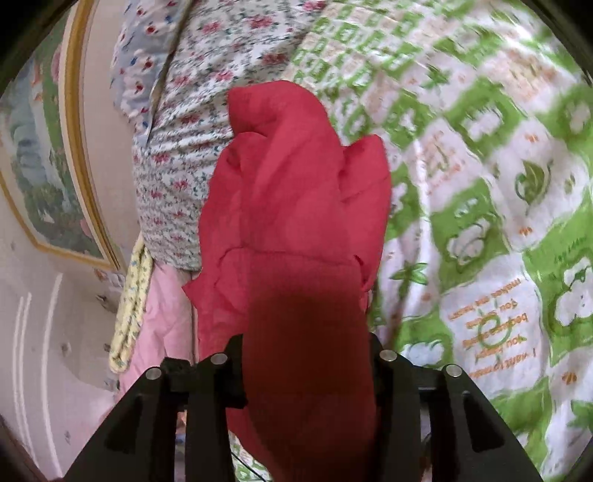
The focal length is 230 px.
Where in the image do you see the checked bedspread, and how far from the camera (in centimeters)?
(482,223), 7.1 centimeters

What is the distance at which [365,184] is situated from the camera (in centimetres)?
11.3

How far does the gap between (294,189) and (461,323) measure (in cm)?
9.5

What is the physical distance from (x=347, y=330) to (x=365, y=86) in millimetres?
204

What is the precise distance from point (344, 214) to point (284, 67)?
0.442 meters

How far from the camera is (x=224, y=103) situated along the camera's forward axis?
417 mm

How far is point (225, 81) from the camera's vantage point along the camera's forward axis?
14.09 inches

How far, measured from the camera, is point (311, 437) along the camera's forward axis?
0.191 feet

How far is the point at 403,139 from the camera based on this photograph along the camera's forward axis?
0.124 metres

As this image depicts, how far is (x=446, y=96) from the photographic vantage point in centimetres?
8.7

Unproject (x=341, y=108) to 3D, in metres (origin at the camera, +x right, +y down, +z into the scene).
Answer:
(0.043, -0.156, 0.206)

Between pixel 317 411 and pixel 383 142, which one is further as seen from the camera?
pixel 383 142

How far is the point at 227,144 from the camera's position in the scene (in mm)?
501

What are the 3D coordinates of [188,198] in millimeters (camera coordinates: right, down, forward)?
(-344, -169, 627)

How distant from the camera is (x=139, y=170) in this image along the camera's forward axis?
1.705 feet

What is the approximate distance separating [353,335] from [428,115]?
0.130m

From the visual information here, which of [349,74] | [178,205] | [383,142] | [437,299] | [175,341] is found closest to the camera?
[437,299]

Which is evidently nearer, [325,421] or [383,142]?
[325,421]
